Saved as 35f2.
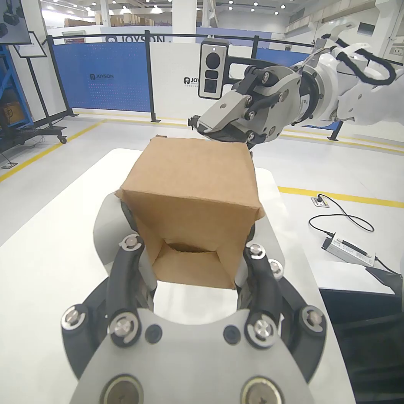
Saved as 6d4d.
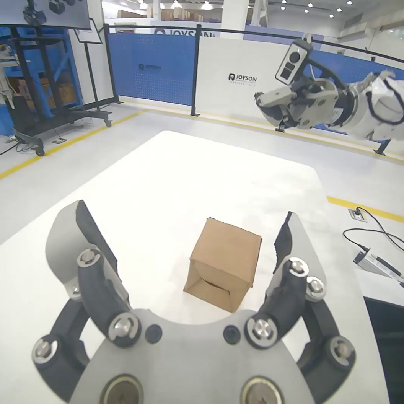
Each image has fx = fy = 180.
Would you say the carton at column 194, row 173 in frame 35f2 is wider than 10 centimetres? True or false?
False
